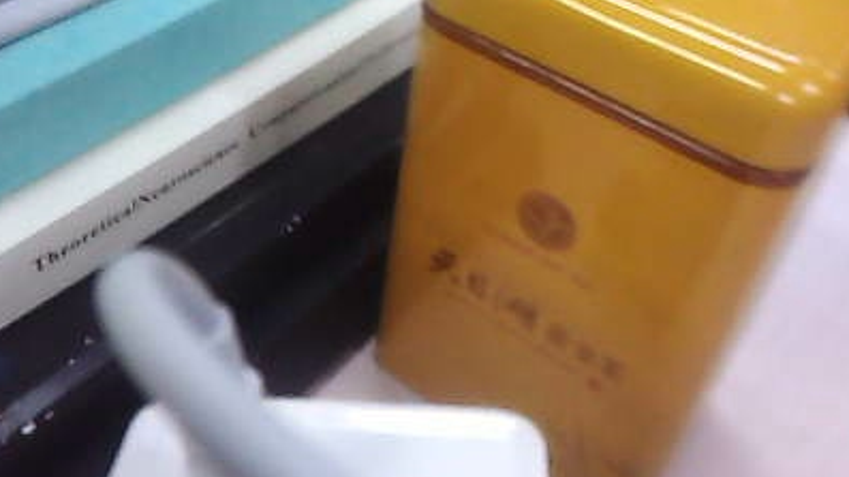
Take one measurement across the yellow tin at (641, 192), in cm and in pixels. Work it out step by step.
Real size ≈ 7.8 cm
Edge pixels: (417, 73), (764, 258)
Size in the image = sqrt((764 - 417)^2 + (258 - 73)^2) = 393 px
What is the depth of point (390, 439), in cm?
9.9
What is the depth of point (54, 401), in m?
0.195
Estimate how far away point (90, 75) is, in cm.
20.6
